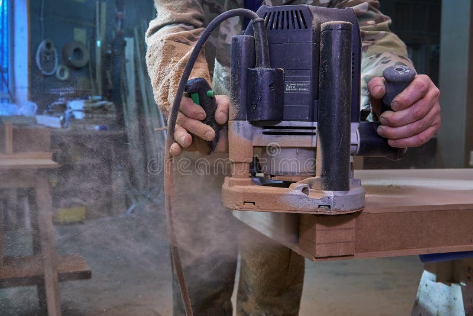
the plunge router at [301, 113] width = 28.8 cm
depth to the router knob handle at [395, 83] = 99.9 cm
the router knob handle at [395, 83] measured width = 3.8 cm
